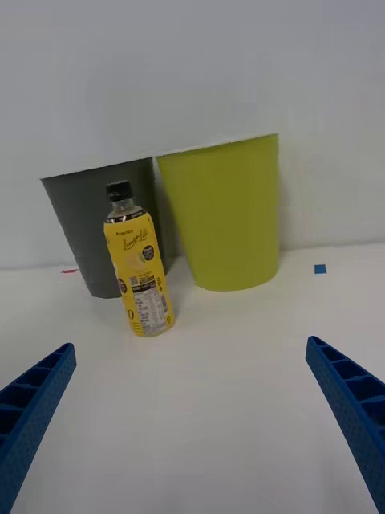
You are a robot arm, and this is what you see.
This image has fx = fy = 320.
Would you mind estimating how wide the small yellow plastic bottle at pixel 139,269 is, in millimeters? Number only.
60
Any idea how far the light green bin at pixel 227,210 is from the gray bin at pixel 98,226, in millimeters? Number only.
211
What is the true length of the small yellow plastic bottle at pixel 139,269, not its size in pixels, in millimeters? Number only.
187
